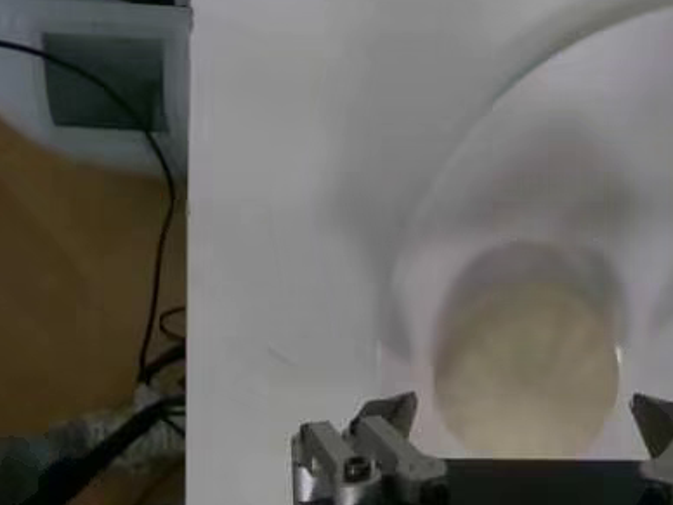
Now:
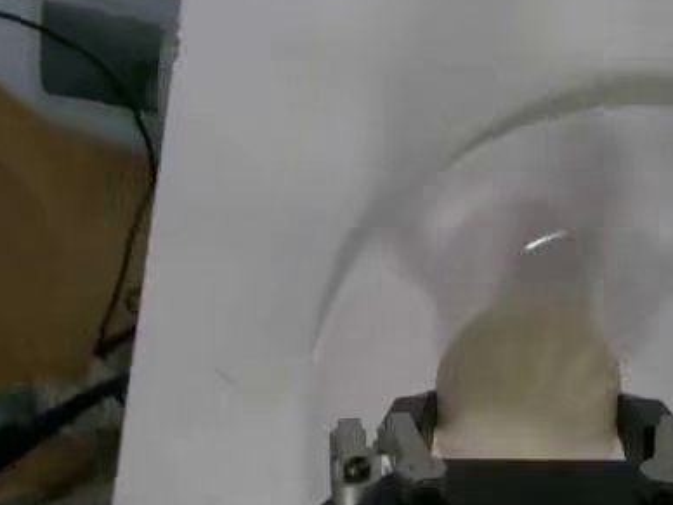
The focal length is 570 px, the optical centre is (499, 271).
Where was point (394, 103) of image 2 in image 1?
[431, 43]
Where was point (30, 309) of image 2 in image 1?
[67, 347]
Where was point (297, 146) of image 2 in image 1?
[332, 103]
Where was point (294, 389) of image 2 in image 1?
[360, 366]
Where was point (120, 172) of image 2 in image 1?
[137, 199]
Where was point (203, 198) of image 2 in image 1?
[239, 173]
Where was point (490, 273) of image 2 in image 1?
[558, 212]
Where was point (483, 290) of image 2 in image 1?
[552, 233]
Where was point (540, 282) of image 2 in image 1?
[613, 216]
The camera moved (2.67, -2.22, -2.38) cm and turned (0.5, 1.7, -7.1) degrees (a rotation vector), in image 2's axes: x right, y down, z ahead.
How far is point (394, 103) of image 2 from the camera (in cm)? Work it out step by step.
Match in image 1: (431, 43)
Lens distortion: small
With the camera's turn undone = (431, 43) rotated by (-0.5, -1.7, 7.1) degrees = (443, 40)
Disparity in y = 40 − 103 = -63 px
Pixels from centre = 40 − 271 = -231 px
Depth = (focal length × move down − pixels from centre × move ahead) ÷ disparity = (570 × (-2.22) − (-231) × (-2.38)) ÷ (-63) = (-1265.4 − 549.78) ÷ (-63) = -1815.18 ÷ (-63) = 28.8 cm
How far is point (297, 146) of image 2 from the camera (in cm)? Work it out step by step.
Match in image 1: (332, 103)
Lens distortion: small
With the camera's turn undone = (332, 103) rotated by (-0.5, -1.7, 7.1) degrees = (336, 86)
Disparity in y = 86 − 146 = -60 px
Pixels from centre = 86 − 271 = -185 px
Depth = (focal length × move down − pixels from centre × move ahead) ÷ disparity = (570 × (-2.22) − (-185) × (-2.38)) ÷ (-60) = (-1265.4 − 440.3) ÷ (-60) = -1705.7 ÷ (-60) = 28.4 cm
